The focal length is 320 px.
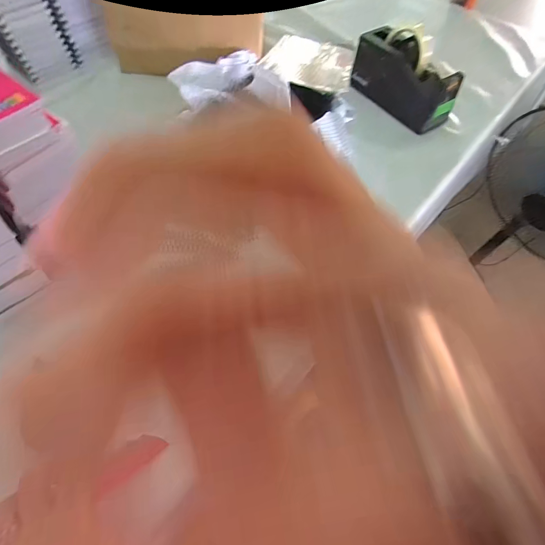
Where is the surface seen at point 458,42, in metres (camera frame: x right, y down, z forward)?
(0.466, -0.574, 0.802)

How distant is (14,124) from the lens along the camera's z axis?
0.278 m

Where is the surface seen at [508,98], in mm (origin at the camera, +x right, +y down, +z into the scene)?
(490, -361, 665)

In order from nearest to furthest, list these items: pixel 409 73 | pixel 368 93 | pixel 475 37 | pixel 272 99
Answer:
pixel 272 99
pixel 409 73
pixel 368 93
pixel 475 37

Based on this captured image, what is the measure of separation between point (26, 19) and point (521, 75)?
95.4 cm

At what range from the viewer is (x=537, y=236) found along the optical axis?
868mm

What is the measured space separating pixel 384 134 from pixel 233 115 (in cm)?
31.7

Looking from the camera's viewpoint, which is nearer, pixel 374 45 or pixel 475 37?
pixel 374 45

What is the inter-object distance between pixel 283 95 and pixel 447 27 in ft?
2.167

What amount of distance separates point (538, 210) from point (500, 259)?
36.2 cm

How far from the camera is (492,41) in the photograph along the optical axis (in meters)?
0.765

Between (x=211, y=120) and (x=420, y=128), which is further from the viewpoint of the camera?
(x=420, y=128)

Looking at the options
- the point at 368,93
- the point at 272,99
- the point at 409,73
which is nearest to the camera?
the point at 272,99

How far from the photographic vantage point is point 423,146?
1.969 feet

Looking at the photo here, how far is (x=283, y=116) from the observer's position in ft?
1.575

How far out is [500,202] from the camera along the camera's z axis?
0.893 metres

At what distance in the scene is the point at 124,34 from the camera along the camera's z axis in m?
0.574

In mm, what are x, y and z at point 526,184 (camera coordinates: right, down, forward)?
(632, -219, 798)

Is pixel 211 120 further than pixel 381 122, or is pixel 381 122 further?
pixel 381 122

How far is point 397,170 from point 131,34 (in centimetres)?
55.6

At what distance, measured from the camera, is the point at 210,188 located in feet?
1.688

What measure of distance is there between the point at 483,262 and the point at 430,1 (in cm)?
80.2

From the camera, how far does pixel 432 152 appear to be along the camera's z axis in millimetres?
596
